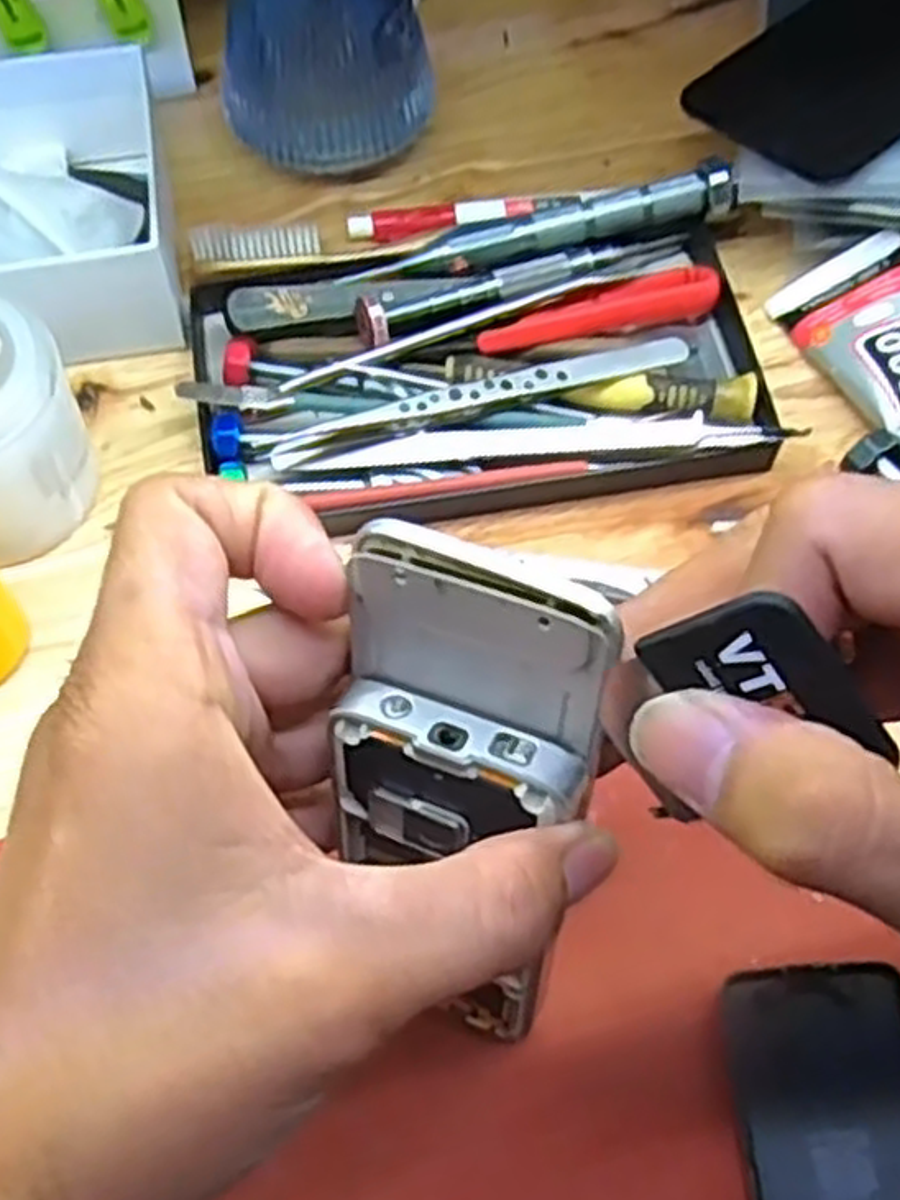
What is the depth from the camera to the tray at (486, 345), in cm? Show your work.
Edges: (180, 396), (738, 302)
Physical size parallel to the image plane ≈ 17.8 cm
Size in the image = sqrt((738 - 180)^2 + (396 - 302)^2) = 566 px
Focal length ≈ 1100 px
Distance = focal length * physical size / size in the image = 1100 * 17.8 / 566 = 34.6 cm
